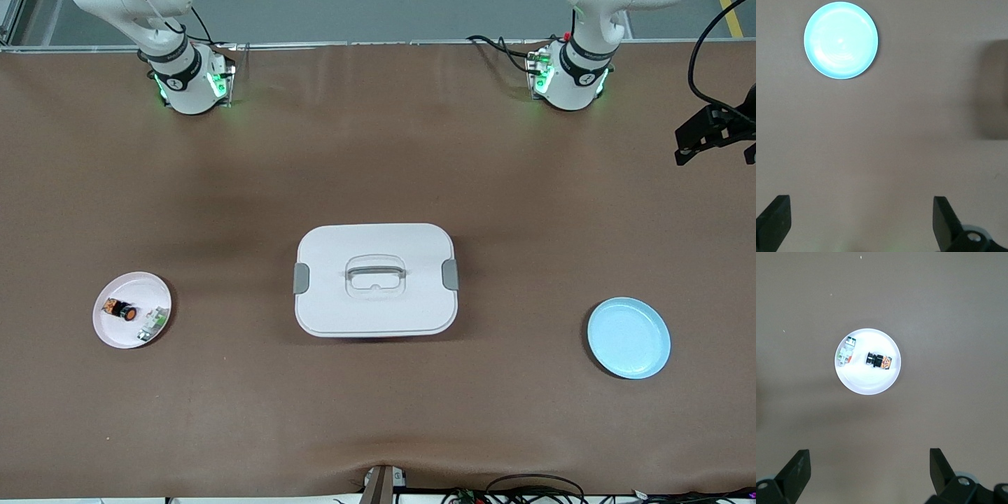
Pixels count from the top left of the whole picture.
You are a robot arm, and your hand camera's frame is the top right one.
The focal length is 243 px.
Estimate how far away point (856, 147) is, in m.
0.664
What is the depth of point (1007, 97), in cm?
62.2
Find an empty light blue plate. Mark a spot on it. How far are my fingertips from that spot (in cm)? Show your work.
Where the fingertips would meet: at (861, 209), depth ≈ 16.4 cm
Empty light blue plate: at (840, 40), depth ≈ 61.1 cm
Forward = object depth − fingertip depth = 61.1 − 16.4 = 44.7 cm
Right of the fingertips ≈ -8.1 cm
Down from the fingertips ≈ -25.8 cm
Distance = √(forward² + right² + down²) = √(44.7² + (-8.1)² + (-25.8)²) = 52.2 cm
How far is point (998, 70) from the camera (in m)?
0.611
